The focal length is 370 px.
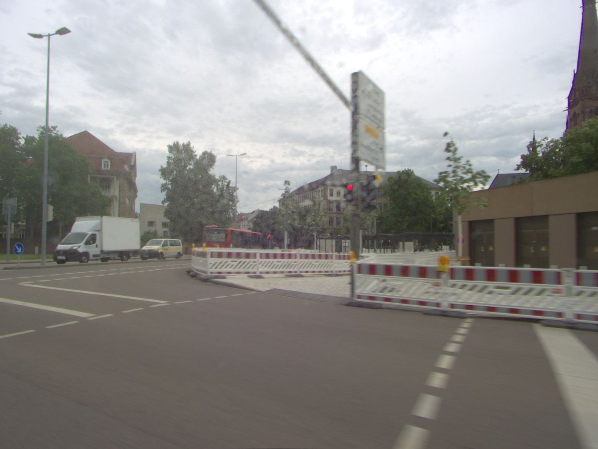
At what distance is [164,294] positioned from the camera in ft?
33.1

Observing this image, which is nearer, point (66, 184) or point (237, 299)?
point (237, 299)

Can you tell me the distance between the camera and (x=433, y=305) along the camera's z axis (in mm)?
8365

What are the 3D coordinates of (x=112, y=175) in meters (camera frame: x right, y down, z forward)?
(-35.35, -8.87, 67.57)

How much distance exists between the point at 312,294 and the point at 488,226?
15.5 meters

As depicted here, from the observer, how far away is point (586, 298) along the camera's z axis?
1134 cm

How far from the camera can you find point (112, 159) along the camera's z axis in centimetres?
7110

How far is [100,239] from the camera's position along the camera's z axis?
24.7 m

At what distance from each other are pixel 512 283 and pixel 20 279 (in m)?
15.7

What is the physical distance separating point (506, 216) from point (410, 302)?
1513cm

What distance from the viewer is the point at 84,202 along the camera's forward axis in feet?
184

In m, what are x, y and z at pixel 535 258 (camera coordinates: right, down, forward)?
(12.08, 1.70, 19.57)

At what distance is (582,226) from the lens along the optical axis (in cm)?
1768

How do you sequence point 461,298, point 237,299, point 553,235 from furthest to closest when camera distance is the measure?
point 553,235
point 461,298
point 237,299

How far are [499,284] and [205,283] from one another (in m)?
9.74

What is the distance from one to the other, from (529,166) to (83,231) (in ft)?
234

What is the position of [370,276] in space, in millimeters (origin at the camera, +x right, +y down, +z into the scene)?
(1755, 1236, 9185)

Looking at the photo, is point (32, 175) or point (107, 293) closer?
point (107, 293)

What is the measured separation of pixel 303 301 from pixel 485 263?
53.2 ft

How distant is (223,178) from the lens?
245 feet

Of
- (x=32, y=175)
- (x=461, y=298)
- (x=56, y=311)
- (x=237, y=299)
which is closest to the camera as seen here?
(x=56, y=311)

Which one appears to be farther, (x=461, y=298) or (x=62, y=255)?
(x=62, y=255)

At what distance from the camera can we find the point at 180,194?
251 feet
